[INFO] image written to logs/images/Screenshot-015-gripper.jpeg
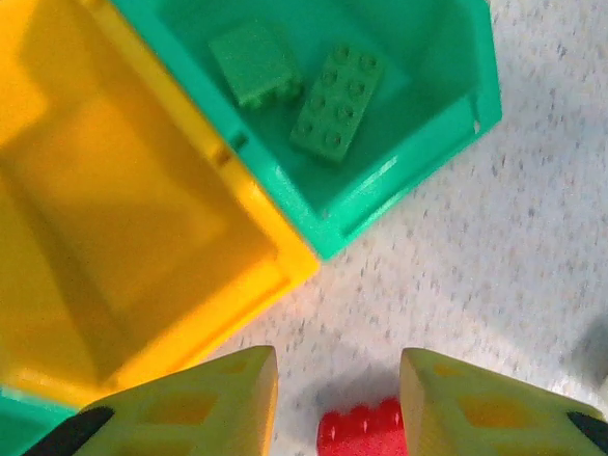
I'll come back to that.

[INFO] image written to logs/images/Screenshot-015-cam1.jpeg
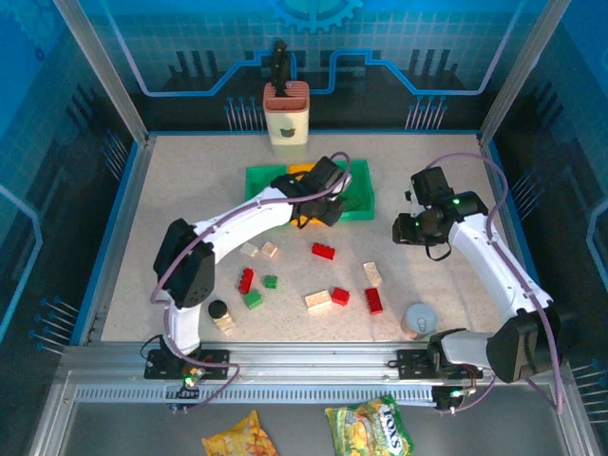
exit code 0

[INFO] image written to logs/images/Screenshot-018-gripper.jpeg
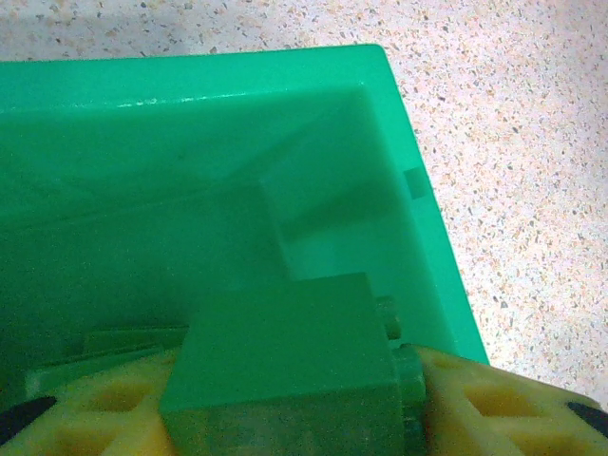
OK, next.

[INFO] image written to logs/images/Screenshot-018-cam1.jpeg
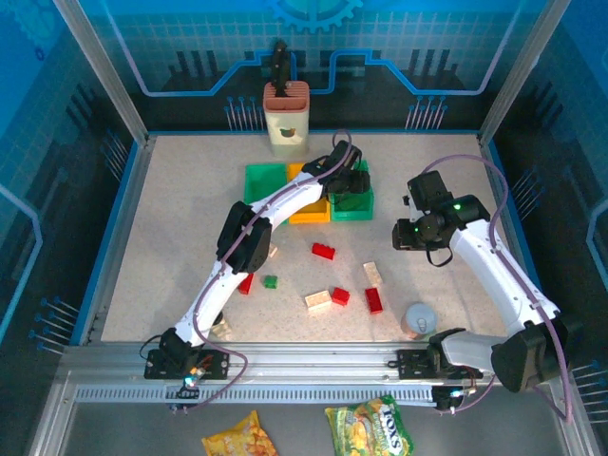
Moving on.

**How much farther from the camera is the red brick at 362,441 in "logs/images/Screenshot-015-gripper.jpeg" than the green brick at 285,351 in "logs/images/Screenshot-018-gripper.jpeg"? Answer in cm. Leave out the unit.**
12.4

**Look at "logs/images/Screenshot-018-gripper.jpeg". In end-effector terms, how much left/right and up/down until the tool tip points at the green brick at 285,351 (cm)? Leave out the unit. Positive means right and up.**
[-0.4, 2.3]

